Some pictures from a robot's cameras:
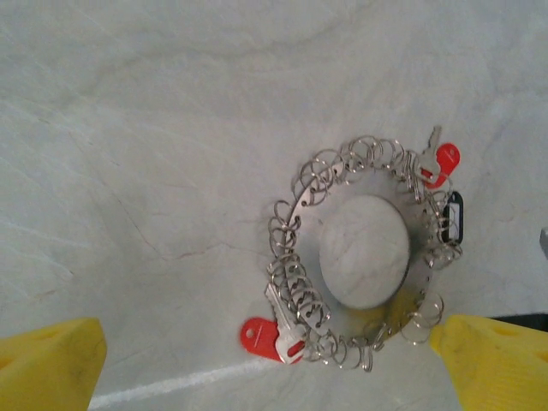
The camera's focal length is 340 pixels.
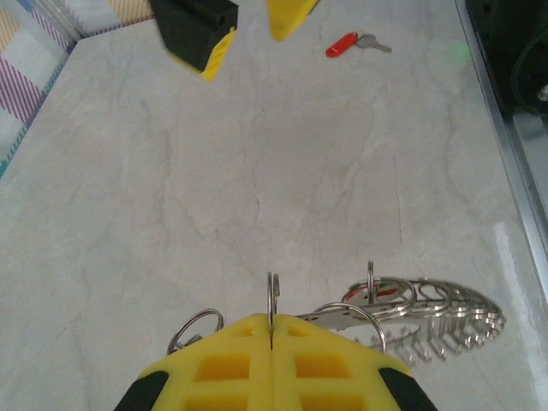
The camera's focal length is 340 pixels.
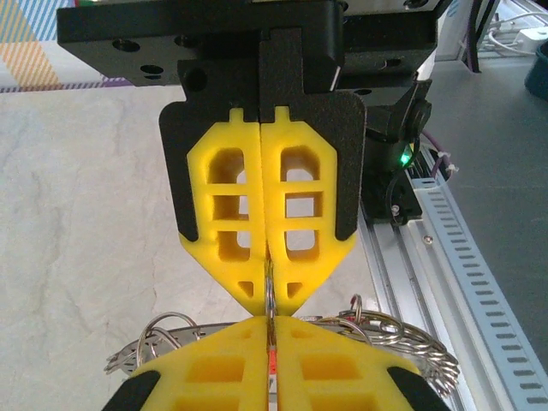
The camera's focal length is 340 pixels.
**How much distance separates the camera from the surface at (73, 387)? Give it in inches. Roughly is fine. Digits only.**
12

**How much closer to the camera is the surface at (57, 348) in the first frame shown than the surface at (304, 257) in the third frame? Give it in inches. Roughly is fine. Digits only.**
1

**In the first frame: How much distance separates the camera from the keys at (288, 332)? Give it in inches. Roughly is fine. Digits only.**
9

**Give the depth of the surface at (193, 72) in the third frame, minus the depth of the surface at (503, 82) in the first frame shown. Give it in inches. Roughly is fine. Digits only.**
-9

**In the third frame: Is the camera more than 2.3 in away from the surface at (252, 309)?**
Yes.

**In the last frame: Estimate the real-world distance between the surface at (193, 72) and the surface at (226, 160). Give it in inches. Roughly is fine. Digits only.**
1

